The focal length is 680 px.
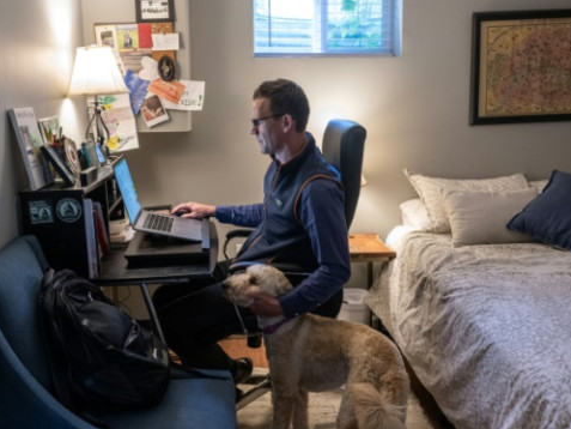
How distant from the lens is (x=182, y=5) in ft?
11.1

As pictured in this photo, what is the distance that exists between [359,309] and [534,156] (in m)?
1.37

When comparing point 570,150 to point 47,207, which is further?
point 570,150

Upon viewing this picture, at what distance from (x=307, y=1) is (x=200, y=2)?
0.60m

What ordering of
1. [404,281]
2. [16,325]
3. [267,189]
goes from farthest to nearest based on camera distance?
1. [404,281]
2. [267,189]
3. [16,325]

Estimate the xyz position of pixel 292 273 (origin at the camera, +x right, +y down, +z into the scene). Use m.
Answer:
(0.02, 0.21, 2.41)

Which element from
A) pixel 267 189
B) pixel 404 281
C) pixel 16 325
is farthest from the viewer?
pixel 404 281

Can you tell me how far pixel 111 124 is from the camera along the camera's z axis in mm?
3359

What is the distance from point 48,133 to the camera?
2.46 m

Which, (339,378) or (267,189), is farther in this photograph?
(267,189)

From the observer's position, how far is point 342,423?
2.06 meters

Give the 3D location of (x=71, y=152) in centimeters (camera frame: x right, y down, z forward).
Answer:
(-79, -23, 250)

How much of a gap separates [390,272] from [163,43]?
5.32 feet

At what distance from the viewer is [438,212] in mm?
3561

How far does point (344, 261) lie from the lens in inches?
90.0

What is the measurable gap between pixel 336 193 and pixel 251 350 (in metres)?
1.53

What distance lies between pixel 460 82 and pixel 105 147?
198 cm

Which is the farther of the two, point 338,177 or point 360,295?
point 360,295

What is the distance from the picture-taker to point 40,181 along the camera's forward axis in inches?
89.6

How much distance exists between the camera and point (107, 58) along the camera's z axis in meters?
2.83

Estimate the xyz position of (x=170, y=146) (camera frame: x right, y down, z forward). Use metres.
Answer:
(-0.62, -0.36, 3.68)

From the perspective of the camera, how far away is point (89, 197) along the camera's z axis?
8.39 ft

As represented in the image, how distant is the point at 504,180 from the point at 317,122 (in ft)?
3.53
